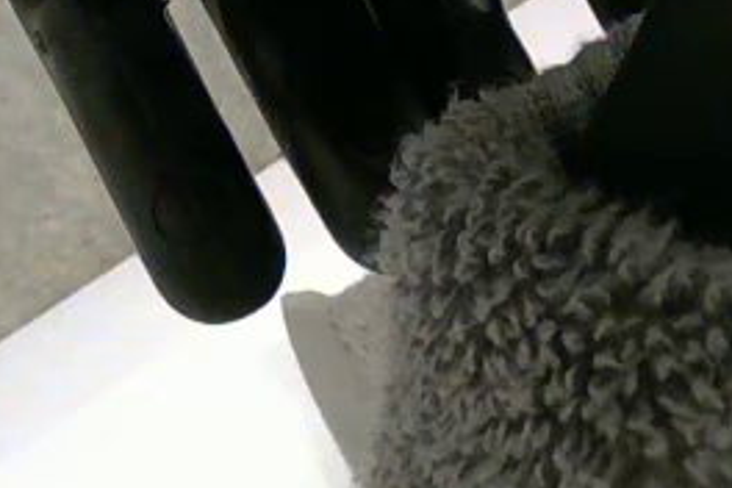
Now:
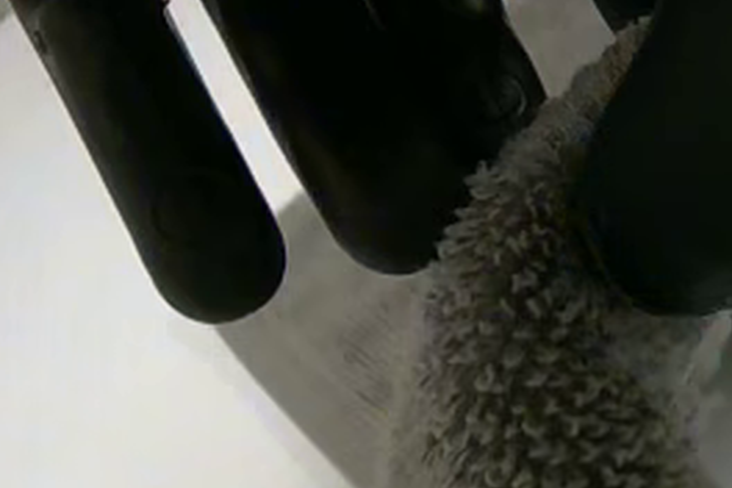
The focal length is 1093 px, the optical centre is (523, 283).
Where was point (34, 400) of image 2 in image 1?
out of view
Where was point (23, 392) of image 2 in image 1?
out of view
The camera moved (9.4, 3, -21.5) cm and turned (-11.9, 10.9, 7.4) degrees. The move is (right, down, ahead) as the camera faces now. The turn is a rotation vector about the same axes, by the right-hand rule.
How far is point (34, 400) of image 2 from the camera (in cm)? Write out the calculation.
In image 1: out of view, so can't triangulate
Estimated depth ≈ 43.6 cm
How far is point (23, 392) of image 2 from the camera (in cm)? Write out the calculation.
In image 1: out of view, so can't triangulate
Estimated depth ≈ 44.2 cm
